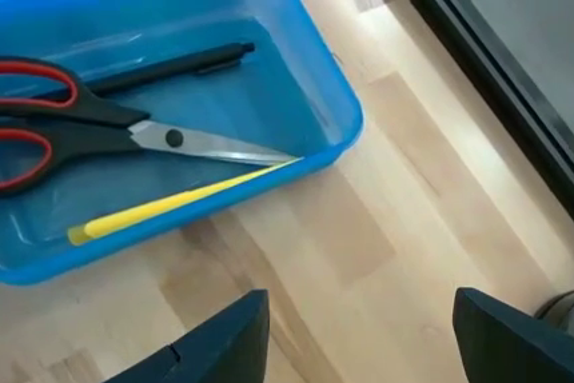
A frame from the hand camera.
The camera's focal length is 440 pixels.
Operator: What's the sideways correction so the jaws line up with the red-handled scissors at [27, 127] (inches)? No need to be exact. Write numbers in words.
Robot: Left seven inches
Operator: what in-plane offset gets the end effector aligned with the black pen at [180, 66] in the wrist cam view
I need it in inches. No need to be exact. Write numbers in words.
Robot: Left four inches, up two inches
Operator: Q: lateral offset of the yellow pencil at [174, 202] from the end effector's fingertips. I need it in inches. No need to be exact. Write numbers in words.
Robot: Left four inches
